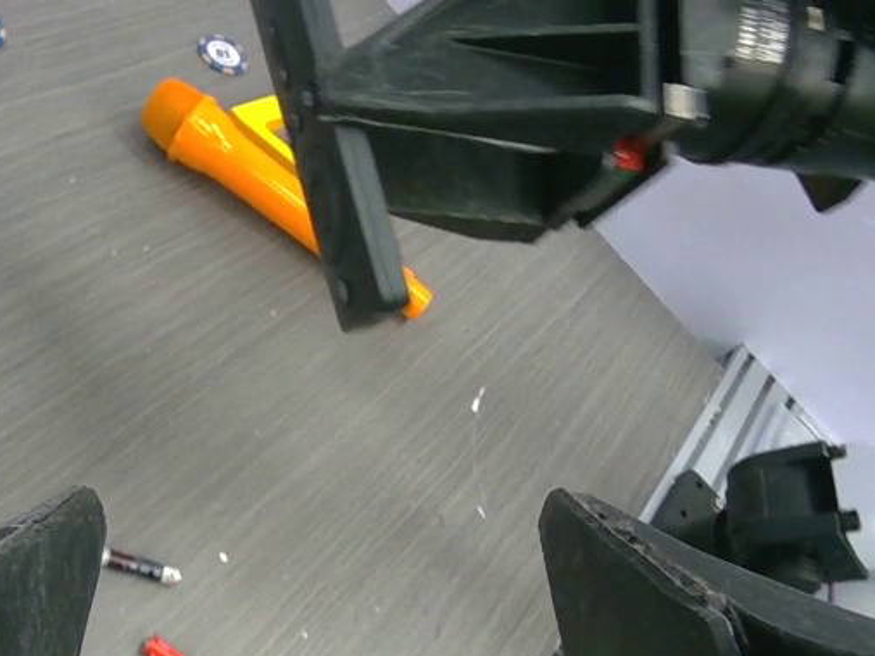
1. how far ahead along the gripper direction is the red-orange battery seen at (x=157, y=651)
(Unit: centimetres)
approximately 7 centimetres
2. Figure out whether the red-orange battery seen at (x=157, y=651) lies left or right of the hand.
left
